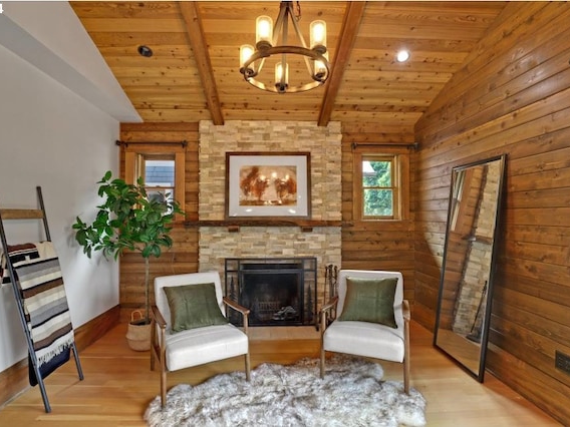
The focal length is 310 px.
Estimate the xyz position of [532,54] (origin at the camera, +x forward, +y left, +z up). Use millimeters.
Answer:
(2543, -1964, 1265)

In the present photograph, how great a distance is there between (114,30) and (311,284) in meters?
3.57

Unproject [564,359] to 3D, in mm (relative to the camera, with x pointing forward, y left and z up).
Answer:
(2208, -1922, -1005)

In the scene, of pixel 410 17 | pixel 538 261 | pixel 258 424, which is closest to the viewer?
pixel 258 424

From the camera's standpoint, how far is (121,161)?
4.15m

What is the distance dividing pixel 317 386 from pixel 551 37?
3207 mm

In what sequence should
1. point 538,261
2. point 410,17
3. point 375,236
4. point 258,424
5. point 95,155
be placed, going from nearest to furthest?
point 258,424 → point 538,261 → point 410,17 → point 95,155 → point 375,236

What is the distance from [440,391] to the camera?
8.36ft

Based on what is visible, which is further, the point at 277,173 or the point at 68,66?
the point at 277,173

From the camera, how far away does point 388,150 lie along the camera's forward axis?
4434mm

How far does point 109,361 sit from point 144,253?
1.08 m

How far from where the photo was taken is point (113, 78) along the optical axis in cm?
344

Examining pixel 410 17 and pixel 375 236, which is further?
pixel 375 236

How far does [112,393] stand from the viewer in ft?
8.13

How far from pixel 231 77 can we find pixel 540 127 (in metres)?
2.94

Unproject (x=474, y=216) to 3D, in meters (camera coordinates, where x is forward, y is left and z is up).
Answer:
(3.09, -1.83, -0.02)

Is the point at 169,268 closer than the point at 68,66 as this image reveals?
No

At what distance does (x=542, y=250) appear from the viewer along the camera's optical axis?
240 cm

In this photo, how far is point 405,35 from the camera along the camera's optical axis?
123 inches

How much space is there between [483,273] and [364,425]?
1.74 metres

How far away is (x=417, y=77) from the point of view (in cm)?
366

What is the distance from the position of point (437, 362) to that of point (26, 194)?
4.01 m

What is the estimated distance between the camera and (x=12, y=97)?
244 centimetres
